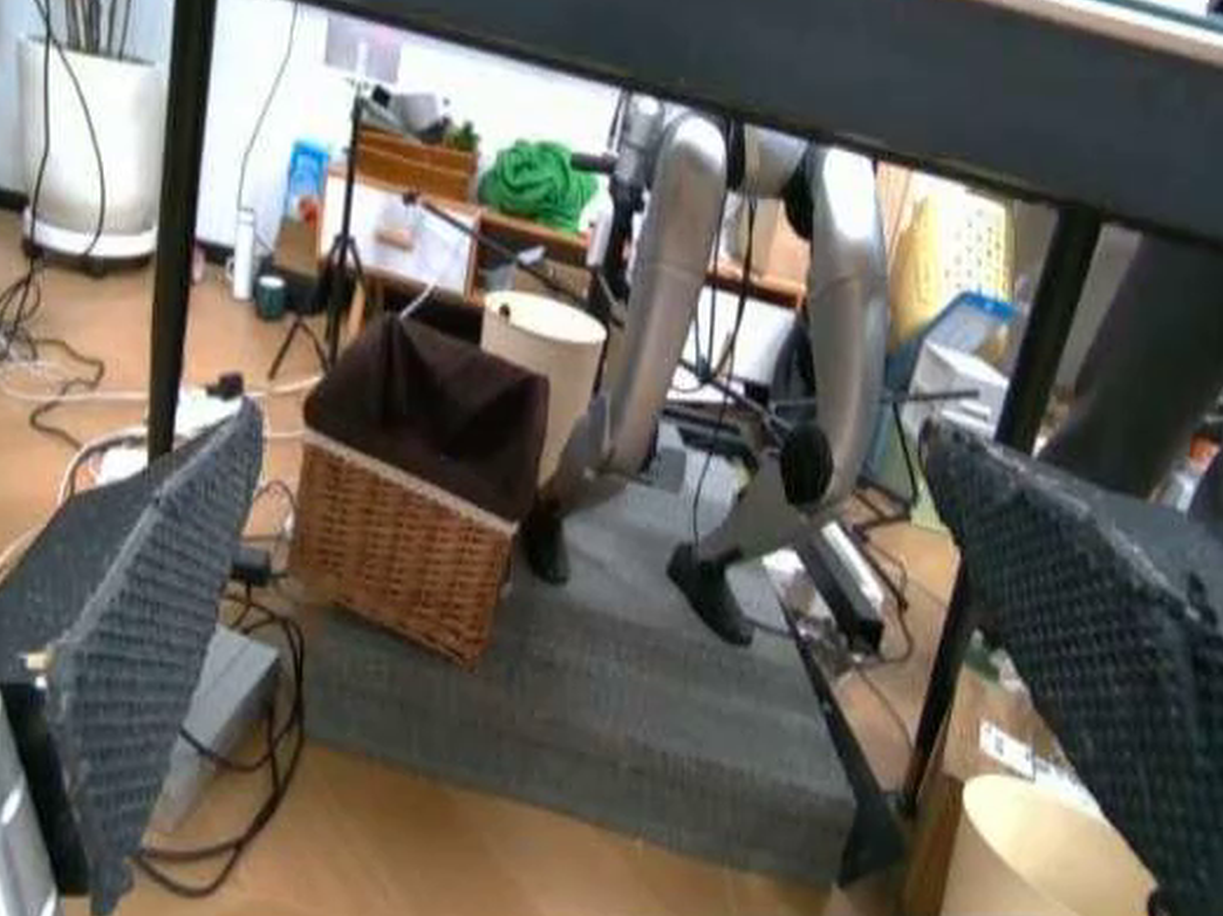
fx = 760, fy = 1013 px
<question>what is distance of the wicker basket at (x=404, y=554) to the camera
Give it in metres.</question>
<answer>1.030m</answer>
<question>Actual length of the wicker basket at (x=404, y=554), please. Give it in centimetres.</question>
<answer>28.9cm</answer>
